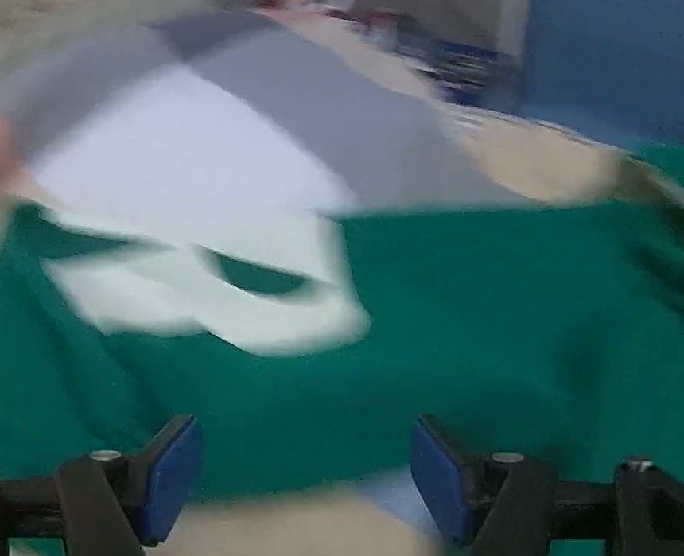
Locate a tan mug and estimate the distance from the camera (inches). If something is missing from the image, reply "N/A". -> N/A
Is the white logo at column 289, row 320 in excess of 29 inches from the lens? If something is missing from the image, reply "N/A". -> no
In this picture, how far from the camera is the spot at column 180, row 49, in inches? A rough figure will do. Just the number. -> 19
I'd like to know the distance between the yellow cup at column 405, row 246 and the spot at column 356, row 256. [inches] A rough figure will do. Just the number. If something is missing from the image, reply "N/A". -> N/A
